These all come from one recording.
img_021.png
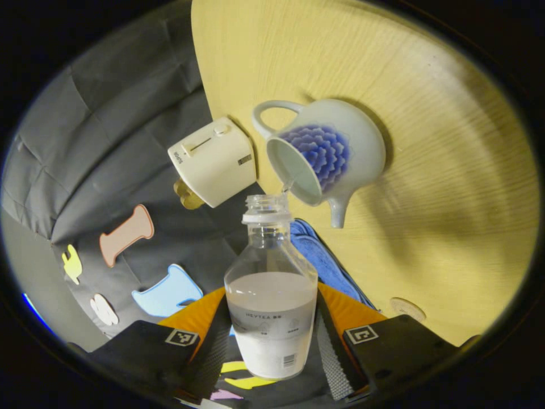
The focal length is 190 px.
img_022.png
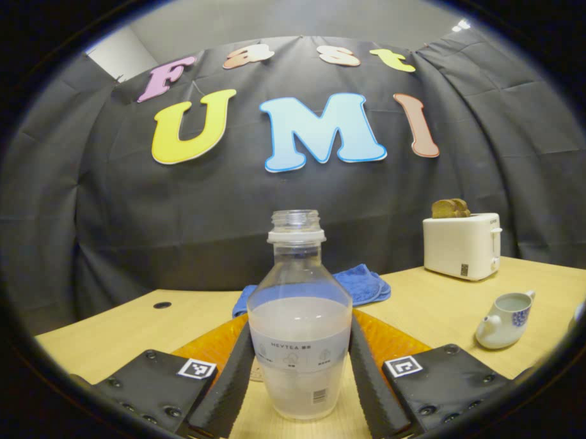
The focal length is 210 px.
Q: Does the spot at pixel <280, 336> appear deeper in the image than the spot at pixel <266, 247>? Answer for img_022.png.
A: No
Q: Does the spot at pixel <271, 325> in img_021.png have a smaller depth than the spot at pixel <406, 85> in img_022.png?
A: Yes
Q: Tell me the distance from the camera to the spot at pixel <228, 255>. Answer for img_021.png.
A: About 20.5 in
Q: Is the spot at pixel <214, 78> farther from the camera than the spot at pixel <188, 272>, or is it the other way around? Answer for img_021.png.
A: The spot at pixel <188, 272>
